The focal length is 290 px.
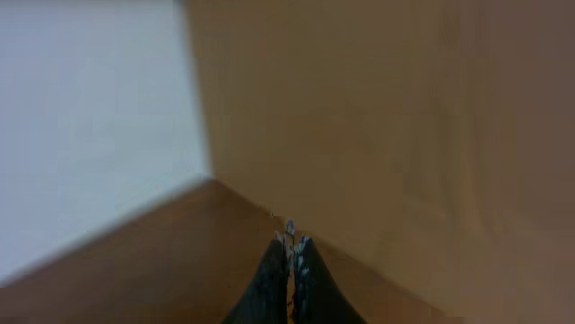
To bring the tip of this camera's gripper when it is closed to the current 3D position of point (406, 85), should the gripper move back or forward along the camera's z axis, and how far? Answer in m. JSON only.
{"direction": "forward", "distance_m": 0.216}

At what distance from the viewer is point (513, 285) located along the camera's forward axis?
0.329 m

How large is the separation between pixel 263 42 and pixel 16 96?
0.327 meters

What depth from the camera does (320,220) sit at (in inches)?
19.05

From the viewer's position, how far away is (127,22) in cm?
44.5

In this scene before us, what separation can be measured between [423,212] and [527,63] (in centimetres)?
19.1

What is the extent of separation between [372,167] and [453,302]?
0.213m

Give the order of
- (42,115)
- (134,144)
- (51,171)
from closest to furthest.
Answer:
1. (42,115)
2. (51,171)
3. (134,144)

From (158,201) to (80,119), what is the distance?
207mm

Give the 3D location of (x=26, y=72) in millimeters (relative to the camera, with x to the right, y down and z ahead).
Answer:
(-331, -113, 370)

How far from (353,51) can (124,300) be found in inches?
17.16

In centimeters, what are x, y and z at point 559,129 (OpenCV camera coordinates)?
(23.6, -2.7, 24.9)

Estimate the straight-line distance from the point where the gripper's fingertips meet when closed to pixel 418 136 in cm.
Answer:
28.3

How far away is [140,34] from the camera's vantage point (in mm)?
466

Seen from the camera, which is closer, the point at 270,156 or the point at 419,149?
the point at 419,149

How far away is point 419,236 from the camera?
379 millimetres

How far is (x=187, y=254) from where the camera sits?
1.522ft

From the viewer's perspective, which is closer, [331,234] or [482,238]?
[482,238]

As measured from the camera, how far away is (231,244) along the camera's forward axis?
0.485 metres

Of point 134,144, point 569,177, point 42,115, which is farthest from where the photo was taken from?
point 134,144

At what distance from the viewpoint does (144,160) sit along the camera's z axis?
541 mm

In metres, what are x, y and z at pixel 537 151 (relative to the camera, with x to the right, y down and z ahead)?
(0.232, -0.008, 0.264)

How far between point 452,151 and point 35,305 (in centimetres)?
55.3

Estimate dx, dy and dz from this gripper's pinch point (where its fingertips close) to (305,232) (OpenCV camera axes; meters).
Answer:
(0.037, 0.092, 0.417)

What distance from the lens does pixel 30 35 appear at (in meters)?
0.363

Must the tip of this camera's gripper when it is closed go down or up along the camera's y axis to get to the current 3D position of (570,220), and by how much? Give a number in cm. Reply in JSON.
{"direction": "down", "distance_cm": 2.1}
